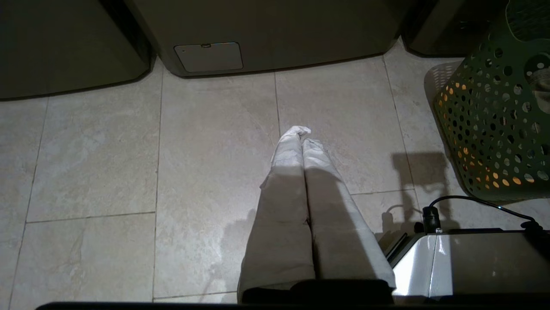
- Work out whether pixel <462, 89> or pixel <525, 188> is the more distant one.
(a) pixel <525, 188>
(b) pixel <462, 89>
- b
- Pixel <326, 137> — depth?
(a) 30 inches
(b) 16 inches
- a
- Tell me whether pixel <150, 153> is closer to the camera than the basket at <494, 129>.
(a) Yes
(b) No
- b
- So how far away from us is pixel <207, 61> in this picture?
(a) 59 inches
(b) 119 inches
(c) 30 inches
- c
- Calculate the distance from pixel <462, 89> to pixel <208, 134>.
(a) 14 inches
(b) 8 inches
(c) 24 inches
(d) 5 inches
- c
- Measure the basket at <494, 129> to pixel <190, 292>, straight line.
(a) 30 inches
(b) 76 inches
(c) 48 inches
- a
